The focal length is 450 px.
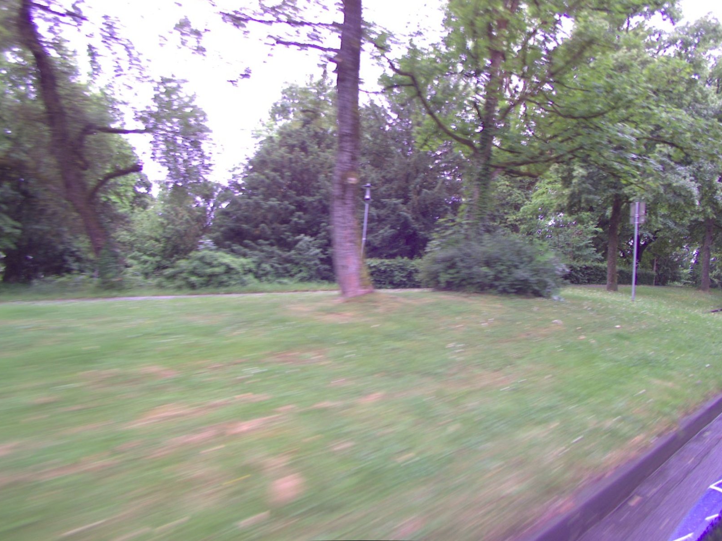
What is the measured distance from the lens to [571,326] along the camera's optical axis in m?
7.41

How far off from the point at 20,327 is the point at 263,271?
12.5m

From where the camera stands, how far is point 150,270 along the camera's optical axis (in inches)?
1114

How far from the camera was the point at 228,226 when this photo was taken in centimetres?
2049

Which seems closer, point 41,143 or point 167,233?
point 41,143

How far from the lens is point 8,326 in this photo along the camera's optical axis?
17.6 ft

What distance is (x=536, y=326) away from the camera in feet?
23.4

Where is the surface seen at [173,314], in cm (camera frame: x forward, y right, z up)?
(676, -282, -63)

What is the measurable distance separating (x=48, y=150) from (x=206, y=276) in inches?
238

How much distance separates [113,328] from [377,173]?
16.7 meters

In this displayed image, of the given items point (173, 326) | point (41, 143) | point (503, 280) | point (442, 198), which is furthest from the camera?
point (442, 198)

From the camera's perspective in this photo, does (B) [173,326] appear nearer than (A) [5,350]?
No

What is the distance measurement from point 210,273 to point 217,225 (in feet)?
18.8

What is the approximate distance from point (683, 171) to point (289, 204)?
635 inches

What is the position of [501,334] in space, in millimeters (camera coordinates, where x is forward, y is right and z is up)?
(6584, 2071, -901)

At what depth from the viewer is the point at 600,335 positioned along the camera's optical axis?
6979 mm

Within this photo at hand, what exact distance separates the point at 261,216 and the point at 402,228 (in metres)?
6.22

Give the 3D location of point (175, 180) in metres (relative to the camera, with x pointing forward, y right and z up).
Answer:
(16.61, -6.86, 3.22)

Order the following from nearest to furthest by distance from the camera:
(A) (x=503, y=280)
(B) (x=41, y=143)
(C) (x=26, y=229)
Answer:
(A) (x=503, y=280)
(B) (x=41, y=143)
(C) (x=26, y=229)

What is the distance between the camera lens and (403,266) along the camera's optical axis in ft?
61.4

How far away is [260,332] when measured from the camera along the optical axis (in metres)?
5.89

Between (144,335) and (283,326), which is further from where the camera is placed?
(283,326)

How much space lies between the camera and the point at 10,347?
4.64 meters
